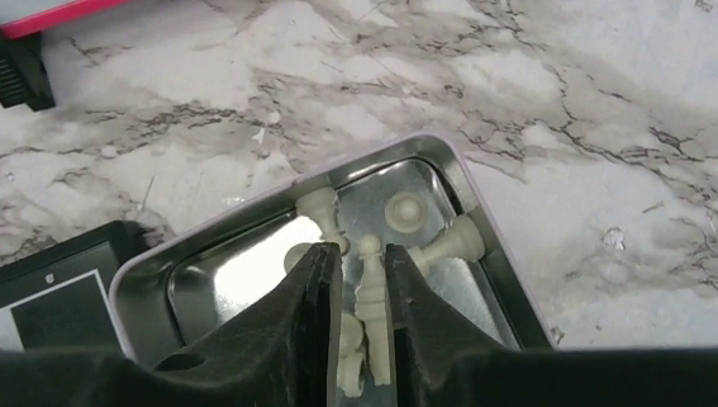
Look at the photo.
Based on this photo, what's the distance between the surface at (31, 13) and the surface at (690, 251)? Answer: 262mm
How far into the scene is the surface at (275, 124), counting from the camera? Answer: 220mm
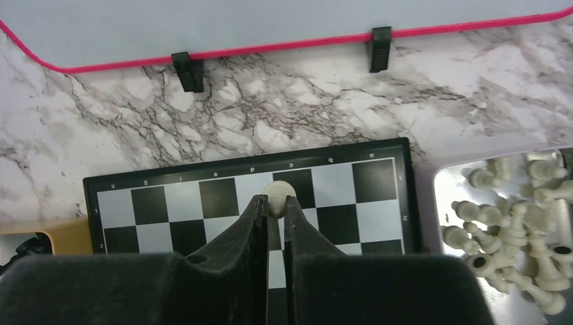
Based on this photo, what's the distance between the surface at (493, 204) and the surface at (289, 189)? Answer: 183mm
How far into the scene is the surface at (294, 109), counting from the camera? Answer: 250mm
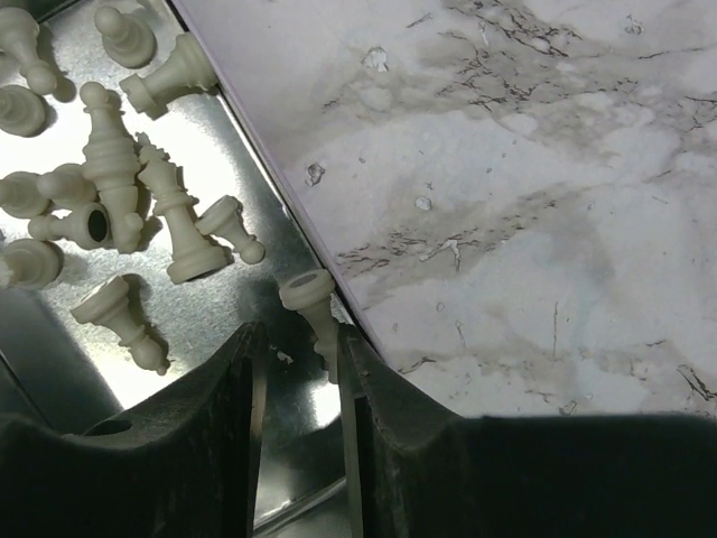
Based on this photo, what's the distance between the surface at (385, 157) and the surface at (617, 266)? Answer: 102mm
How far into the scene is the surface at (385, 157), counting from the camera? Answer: 178mm
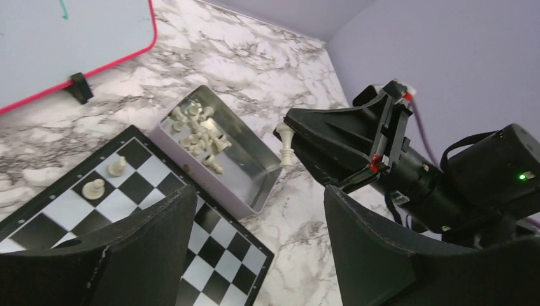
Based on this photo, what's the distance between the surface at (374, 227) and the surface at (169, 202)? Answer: 80mm
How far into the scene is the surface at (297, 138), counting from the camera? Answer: 253mm
